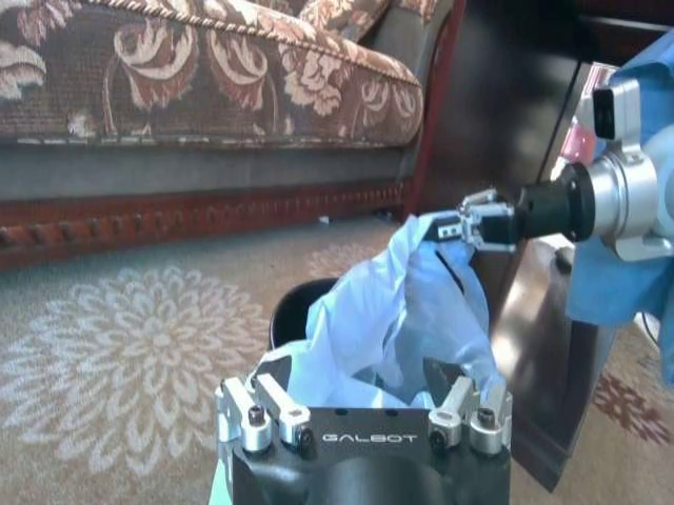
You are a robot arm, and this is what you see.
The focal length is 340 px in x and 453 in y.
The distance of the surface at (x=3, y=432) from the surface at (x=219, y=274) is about 0.459 m.
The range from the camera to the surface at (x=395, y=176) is 1.348 m.
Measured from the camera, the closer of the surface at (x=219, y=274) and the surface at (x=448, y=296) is the surface at (x=448, y=296).
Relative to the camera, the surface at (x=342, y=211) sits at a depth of 1.162 m.
